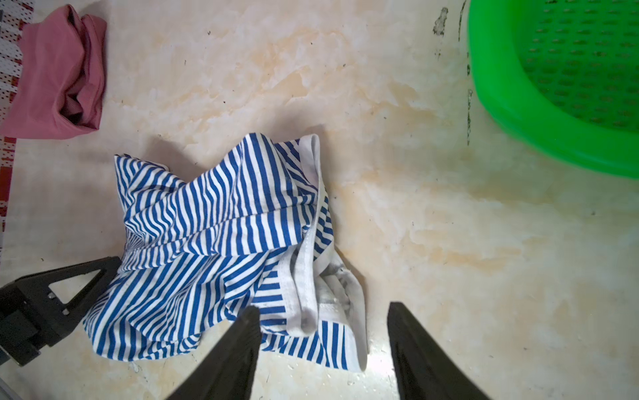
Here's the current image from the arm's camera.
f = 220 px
For the hand to aim right at the green basket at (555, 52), up or down according to its camera? Answer in JSON.
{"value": "up"}
Robot self-check: advance 4 in in gripper direction; still short of the striped cloth at (229, 238)? Answer in JSON.
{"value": false}
how far in front of the tool tip is the green basket, along the approach
Give it in inches. Answer in JSON.
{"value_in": 4.5}
Need the left-right offset of the striped cloth at (229, 238) wrt the fingertips. Give it in inches. Answer in JSON. Positive means right.
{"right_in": -2.9}
